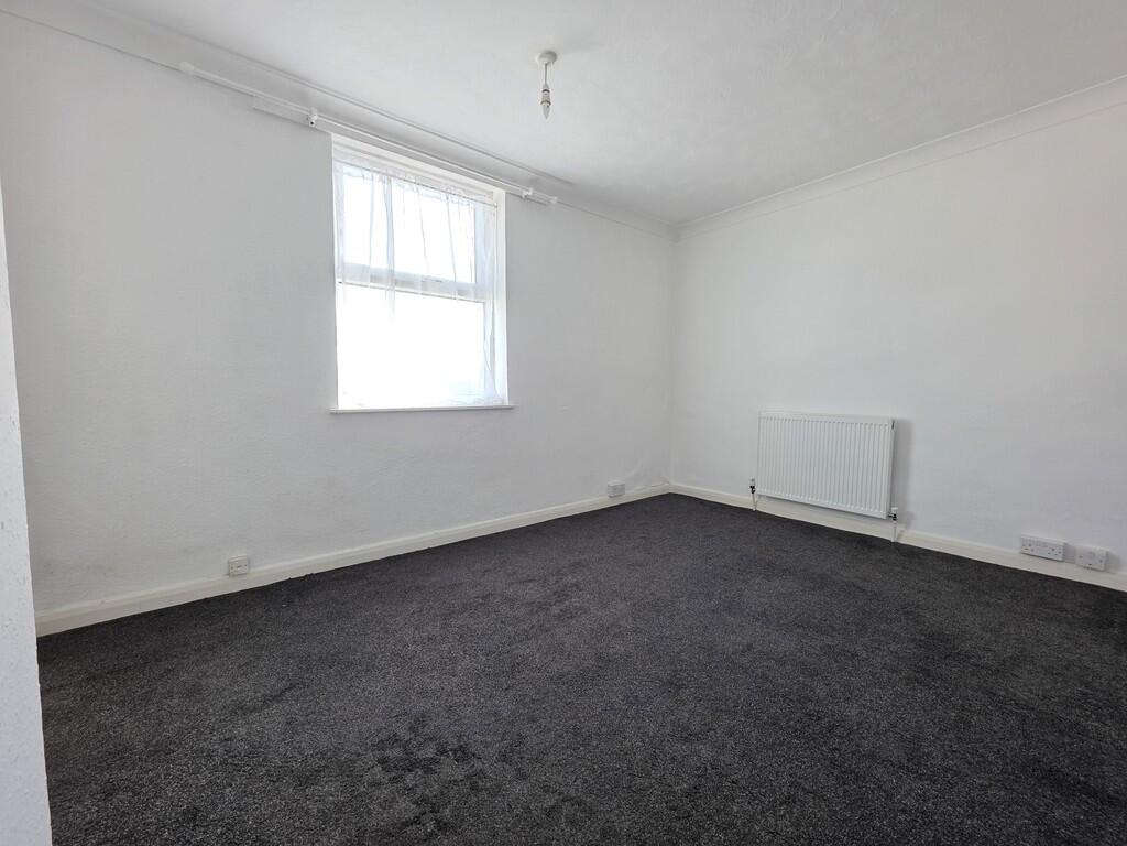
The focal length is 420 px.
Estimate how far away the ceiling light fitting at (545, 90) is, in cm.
177.0
